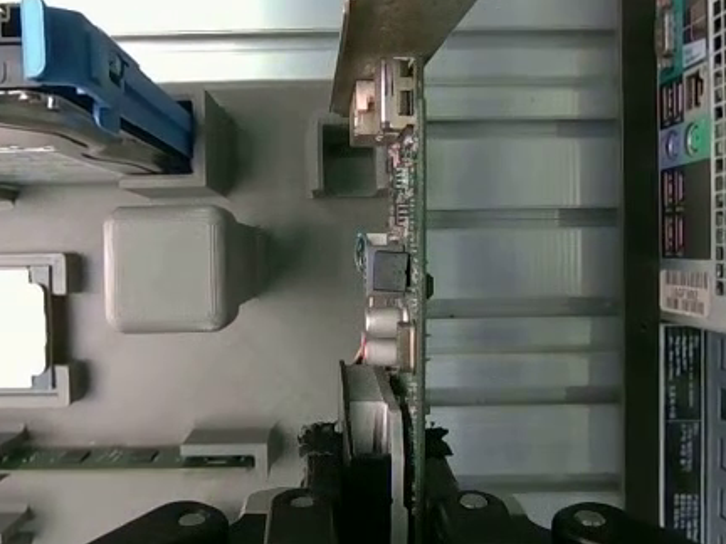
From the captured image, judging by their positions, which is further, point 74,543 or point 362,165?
point 74,543

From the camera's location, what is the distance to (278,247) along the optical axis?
28.9 centimetres

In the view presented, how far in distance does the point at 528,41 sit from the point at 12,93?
0.735ft

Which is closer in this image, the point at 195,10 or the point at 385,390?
the point at 385,390

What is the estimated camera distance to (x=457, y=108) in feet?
0.96

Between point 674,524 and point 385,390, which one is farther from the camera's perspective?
point 674,524

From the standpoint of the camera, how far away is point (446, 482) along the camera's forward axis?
0.407ft

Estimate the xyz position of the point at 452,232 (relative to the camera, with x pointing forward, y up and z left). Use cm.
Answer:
(29.6, 1.8, -4.0)

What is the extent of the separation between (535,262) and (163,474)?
18.1cm

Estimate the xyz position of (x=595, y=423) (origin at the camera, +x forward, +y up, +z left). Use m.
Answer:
(0.300, -0.068, -0.104)

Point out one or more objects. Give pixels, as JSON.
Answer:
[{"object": "upright gpu", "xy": [407, 252]}]

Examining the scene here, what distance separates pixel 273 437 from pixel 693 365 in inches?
7.16

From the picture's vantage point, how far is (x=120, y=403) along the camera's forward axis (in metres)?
0.29

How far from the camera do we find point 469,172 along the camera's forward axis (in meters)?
0.29

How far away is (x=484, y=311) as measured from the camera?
0.30 m

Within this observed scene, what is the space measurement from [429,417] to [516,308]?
63 millimetres

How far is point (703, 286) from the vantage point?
24.9 cm

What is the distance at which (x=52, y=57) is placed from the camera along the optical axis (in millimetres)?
128
